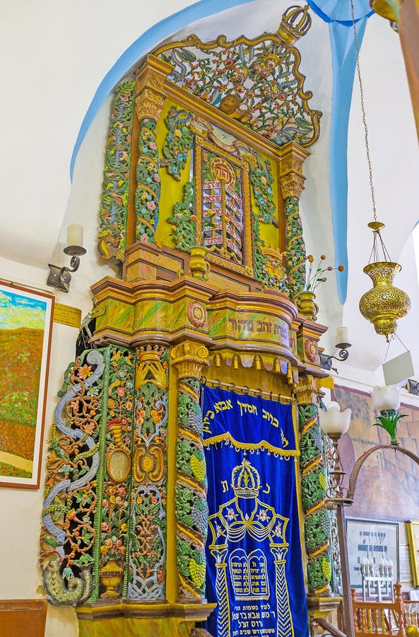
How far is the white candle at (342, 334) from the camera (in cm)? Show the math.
Opposite edges: (342, 326), (342, 345)
True size: about 21.5 cm
Size in the image = 345 - 326 = 19 px
Focal length: about 630 px
Distance = focal length * true size / size in the image = 630 * 21.5 / 19 = 712.9 cm
